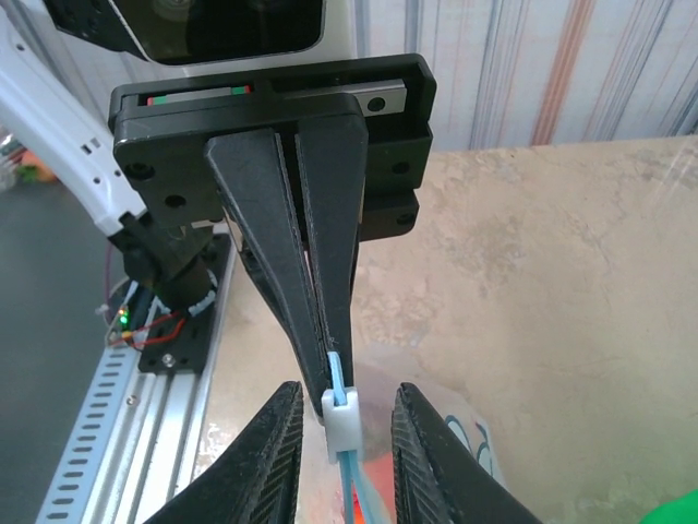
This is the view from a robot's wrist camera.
The 3D distance between the spot at (600, 376) and the spot at (201, 66) comes to 17 inches.
The 3D distance between the spot at (467, 260) and the small white slider at (343, 420) comes to 18 inches.
The 3D distance between the spot at (33, 37) and the spot at (443, 50) comes to 22 inches.
The 3D distance between the spot at (632, 224) and the spot at (468, 54) comes to 13 inches.
Seen from the camera, of the spot at (600, 376) and the small white slider at (343, 420) the further one is the spot at (600, 376).
The difference in camera distance, the spot at (33, 37) minus the spot at (201, 66), is 18 inches.
Of the spot at (467, 260) and the spot at (468, 54), the one with the larger depth is the spot at (468, 54).
The z-distance from the camera to the spot at (443, 50) is 24 inches.
